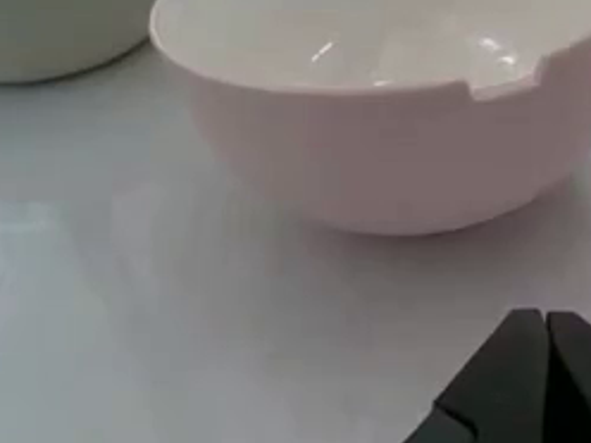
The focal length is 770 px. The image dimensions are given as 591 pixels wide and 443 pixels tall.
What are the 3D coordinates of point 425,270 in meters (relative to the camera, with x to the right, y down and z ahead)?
(0.052, 0.019, 0.300)

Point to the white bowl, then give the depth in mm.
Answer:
(396, 55), 379 mm

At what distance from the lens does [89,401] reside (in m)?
0.279

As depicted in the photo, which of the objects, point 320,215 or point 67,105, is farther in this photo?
point 67,105

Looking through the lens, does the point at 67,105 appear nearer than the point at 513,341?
No

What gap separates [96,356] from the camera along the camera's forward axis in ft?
0.974

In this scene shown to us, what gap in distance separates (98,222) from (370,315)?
0.481 ft

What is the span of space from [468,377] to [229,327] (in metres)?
0.221

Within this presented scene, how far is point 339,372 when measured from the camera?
0.265 m

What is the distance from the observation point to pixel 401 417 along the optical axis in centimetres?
24.3

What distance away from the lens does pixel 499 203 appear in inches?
10.55

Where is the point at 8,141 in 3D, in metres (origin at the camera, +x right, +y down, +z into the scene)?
(-0.151, -0.043, 0.456)

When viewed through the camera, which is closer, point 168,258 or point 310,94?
point 310,94

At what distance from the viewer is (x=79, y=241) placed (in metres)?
0.361

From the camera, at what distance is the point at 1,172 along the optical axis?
426 millimetres

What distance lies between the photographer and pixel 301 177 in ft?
0.849

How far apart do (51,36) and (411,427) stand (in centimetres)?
35.6

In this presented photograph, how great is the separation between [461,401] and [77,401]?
0.229m
